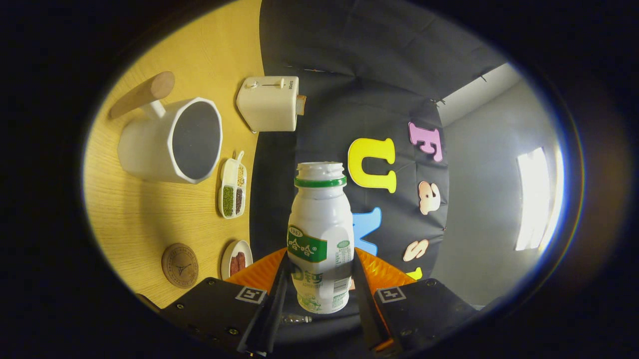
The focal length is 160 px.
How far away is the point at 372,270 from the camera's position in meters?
0.098

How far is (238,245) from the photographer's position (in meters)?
0.437

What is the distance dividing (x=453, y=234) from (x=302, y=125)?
1.703 metres

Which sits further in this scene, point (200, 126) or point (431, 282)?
point (200, 126)

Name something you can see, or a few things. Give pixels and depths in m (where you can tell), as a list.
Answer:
- cup (172, 140)
- rolled bottle (320, 239): 0.098 m
- tabletop (135, 219)

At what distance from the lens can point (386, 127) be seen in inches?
39.05

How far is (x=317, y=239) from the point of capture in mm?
98

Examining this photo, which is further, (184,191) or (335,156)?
(335,156)

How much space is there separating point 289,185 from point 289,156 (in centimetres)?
17.6

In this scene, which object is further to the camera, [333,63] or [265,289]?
[333,63]

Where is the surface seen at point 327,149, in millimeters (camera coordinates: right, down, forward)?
(23, -229, 876)

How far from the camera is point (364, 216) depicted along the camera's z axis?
2.843ft

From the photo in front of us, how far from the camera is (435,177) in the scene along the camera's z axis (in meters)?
1.027

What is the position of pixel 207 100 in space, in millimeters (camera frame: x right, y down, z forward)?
(-116, -98, 112)

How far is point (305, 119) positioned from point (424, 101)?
3.928 ft

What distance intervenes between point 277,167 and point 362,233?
0.611 meters

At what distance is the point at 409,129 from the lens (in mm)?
1036

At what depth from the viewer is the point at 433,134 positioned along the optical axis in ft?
3.580
